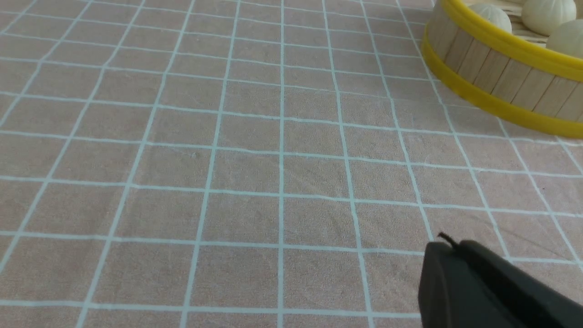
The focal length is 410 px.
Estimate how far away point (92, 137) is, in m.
0.284
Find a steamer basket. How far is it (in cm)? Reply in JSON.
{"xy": [492, 68], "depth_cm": 35.5}
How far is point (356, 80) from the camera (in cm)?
38.5
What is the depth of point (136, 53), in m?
0.365
